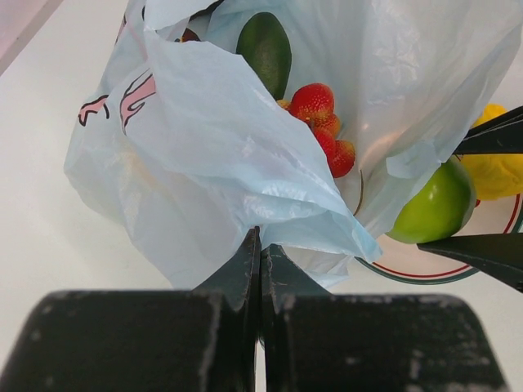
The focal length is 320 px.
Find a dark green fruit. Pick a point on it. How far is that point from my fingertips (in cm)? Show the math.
Where the fingertips would meet: at (259, 232), depth: about 14.9 cm
Dark green fruit: at (264, 46), depth: about 31.5 cm
Ahead = object depth - fingertip depth = 31.5 - 14.9 = 16.6 cm
Right of the fingertips: about 0.3 cm
Down from the fingertips: about -16.4 cm
Distance = sqrt(ahead^2 + right^2 + down^2) = sqrt(16.6^2 + 0.3^2 + (-16.4)^2) = 23.3 cm
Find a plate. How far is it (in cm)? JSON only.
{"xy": [402, 263], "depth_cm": 32.4}
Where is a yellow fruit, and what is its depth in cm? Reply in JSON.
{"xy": [496, 173], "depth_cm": 27.2}
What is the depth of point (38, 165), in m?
0.400
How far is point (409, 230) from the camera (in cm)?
24.1
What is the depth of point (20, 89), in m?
0.411
